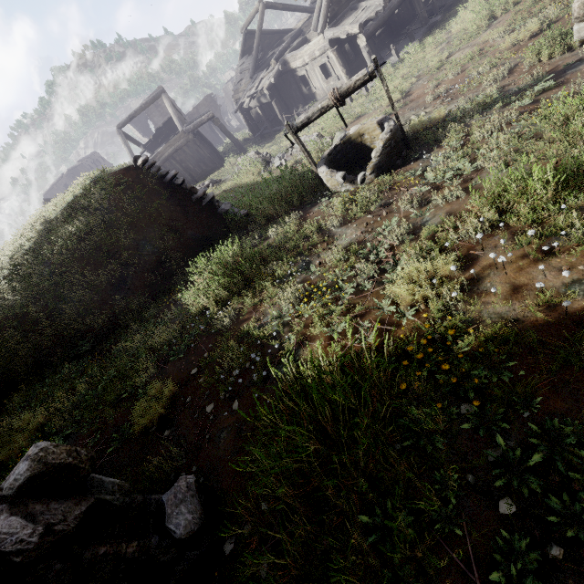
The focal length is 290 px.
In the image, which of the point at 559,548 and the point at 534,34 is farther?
the point at 534,34

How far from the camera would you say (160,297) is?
6961 millimetres

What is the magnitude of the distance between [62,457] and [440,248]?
4139 mm

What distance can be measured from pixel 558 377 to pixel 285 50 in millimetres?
26370

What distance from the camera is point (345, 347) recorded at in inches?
130

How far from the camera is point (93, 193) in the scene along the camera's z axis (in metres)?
7.15

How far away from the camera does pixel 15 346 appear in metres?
6.16

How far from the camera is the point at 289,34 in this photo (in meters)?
26.2

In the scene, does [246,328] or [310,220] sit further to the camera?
[310,220]

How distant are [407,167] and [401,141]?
70 cm

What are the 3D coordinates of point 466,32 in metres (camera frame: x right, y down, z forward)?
(7.41, -11.01, 12.38)

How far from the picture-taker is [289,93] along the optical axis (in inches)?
863

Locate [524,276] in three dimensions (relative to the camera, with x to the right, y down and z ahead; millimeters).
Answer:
(2114, -137, 2658)

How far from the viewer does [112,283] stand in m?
6.82

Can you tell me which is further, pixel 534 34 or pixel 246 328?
pixel 534 34

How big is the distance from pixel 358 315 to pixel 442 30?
1933cm

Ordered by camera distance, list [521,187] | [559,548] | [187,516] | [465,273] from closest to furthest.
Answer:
[559,548], [187,516], [465,273], [521,187]

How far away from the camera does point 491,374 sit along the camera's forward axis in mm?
2234

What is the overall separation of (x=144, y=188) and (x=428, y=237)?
6.67 m

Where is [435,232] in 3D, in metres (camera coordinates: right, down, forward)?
(2.00, -0.83, 4.05)

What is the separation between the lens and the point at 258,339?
4152 mm

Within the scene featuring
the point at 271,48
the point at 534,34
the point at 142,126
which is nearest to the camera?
the point at 534,34

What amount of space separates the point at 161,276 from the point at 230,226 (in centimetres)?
215
